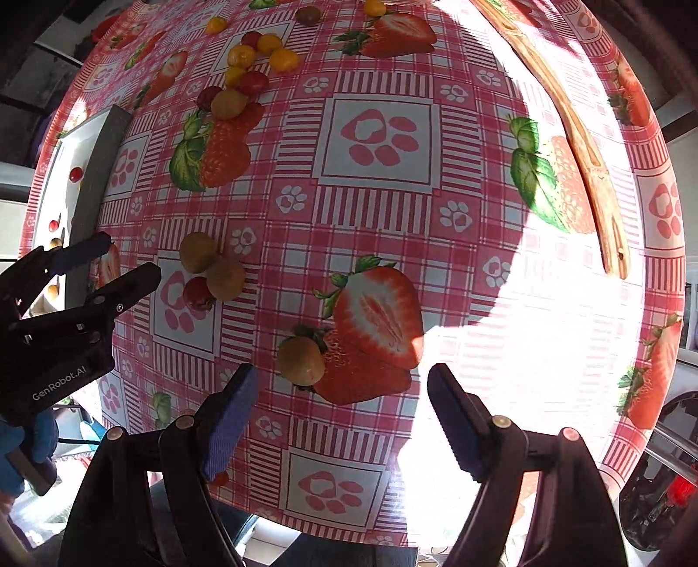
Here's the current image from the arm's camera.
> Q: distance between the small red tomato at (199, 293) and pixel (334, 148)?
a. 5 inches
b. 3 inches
a. 5 inches
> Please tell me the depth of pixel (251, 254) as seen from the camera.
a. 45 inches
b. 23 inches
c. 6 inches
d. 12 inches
c. 6 inches
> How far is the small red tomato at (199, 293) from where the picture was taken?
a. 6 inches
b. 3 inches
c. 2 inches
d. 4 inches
a. 6 inches
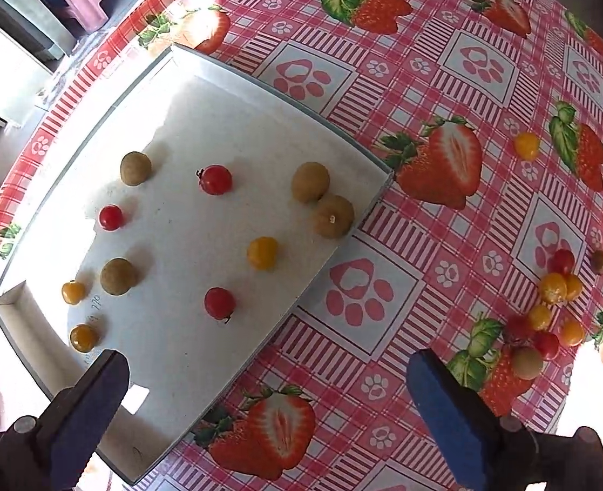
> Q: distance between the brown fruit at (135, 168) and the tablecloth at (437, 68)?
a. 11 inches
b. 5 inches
a. 11 inches
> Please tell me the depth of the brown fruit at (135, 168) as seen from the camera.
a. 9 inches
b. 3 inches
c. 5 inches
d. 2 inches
a. 9 inches
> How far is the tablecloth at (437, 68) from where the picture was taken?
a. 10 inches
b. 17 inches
a. 10 inches
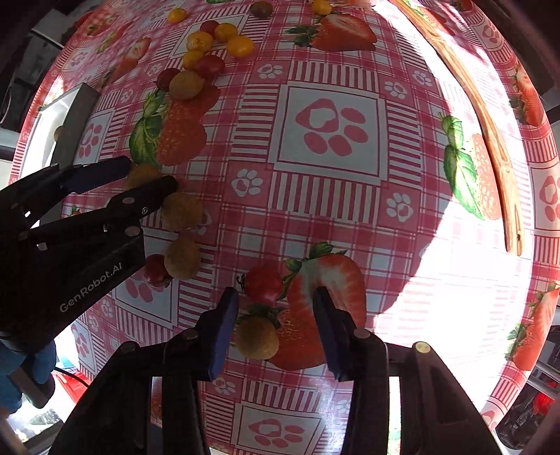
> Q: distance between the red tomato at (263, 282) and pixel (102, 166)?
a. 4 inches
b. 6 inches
b. 6 inches
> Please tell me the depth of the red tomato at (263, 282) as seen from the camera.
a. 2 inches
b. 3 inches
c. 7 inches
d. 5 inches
d. 5 inches
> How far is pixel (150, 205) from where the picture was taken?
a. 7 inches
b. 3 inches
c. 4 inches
c. 4 inches
